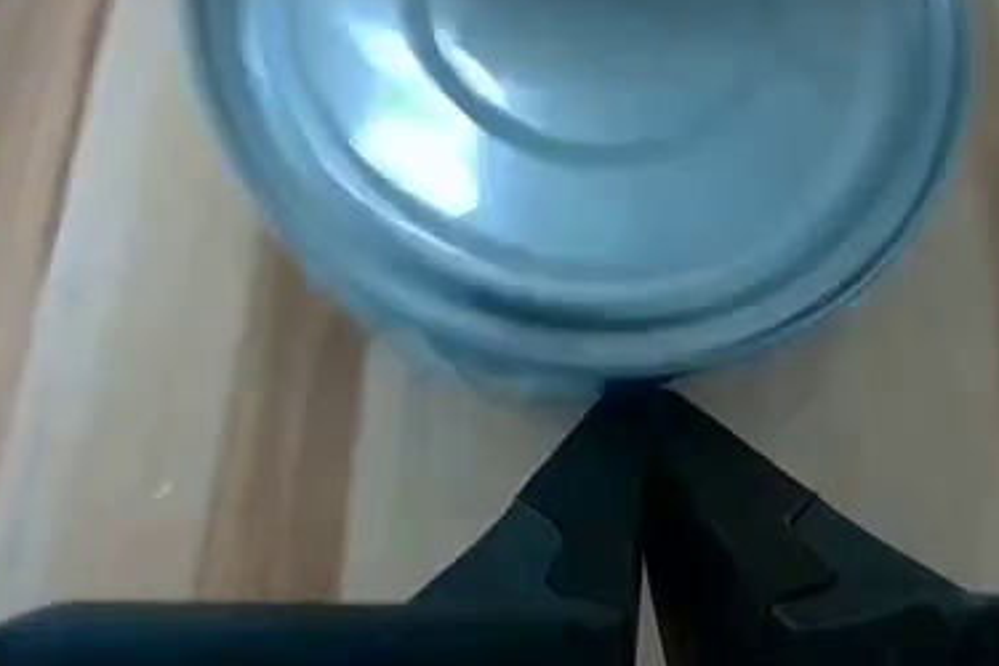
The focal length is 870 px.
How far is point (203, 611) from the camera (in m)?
0.04
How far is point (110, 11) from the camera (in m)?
0.13
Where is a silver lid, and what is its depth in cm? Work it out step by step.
Position in the image: (582, 11)
Edge pixels: (209, 85), (963, 85)
Apparent size = 963 - 209 = 754 px
Real size ≈ 7.9 cm
Distance = focal length × real size / apparent size = 870 × 7.9 / 754 = 9.1 cm
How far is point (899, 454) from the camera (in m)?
0.12
